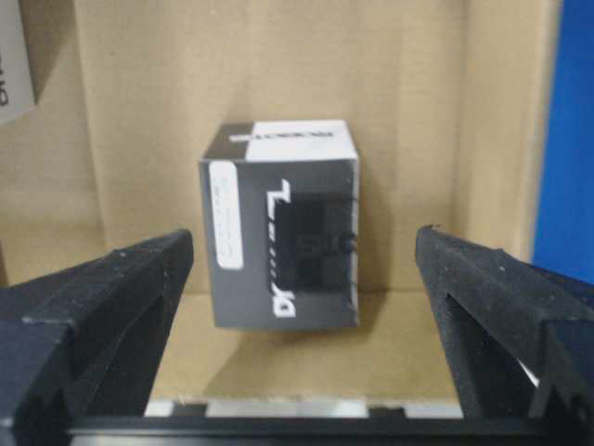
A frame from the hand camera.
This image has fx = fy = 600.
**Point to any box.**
(x=283, y=237)

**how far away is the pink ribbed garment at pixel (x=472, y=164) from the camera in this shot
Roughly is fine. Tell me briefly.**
There isn't a pink ribbed garment in this view.

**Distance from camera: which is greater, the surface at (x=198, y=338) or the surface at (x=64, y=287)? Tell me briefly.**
The surface at (x=198, y=338) sits farther back.

